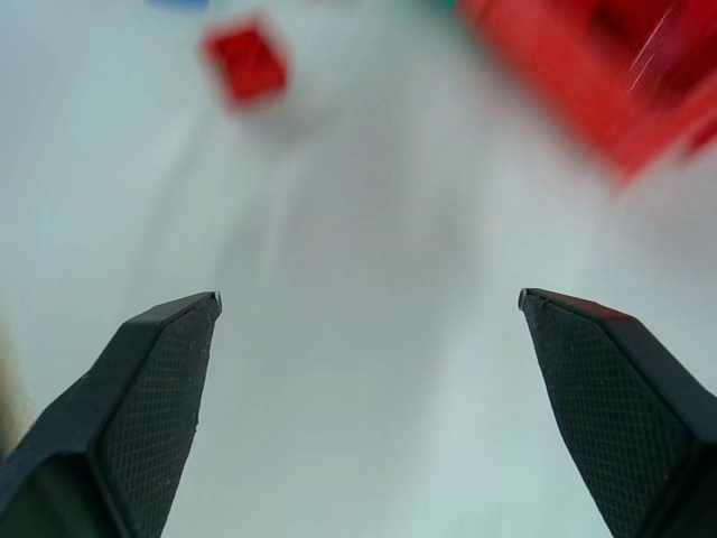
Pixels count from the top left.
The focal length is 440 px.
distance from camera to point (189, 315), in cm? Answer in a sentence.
From the viewpoint of this photo, point (189, 315) is 8.6 cm away.
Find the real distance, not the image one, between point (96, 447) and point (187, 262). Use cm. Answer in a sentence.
The estimated distance from point (187, 262) to point (96, 447) is 13.2 cm.
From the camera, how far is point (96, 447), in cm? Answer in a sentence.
Point (96, 447) has a depth from the camera of 5.6 cm.
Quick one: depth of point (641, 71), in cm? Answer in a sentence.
The distance between the lens and point (641, 71) is 19.9 cm.
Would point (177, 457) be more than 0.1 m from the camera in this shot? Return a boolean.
false
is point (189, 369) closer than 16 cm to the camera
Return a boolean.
true
